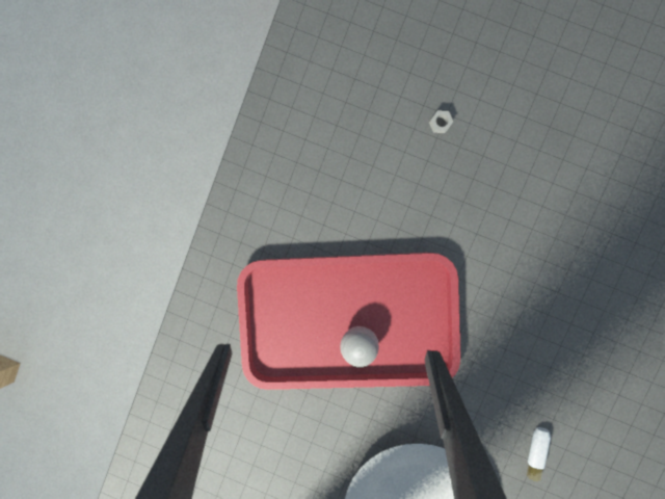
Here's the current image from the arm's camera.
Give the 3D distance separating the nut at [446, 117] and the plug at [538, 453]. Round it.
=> Around 36 centimeters.
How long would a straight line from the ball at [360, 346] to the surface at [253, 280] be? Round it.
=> approx 14 centimeters
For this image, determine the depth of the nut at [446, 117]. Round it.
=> It's about 38 centimeters away.
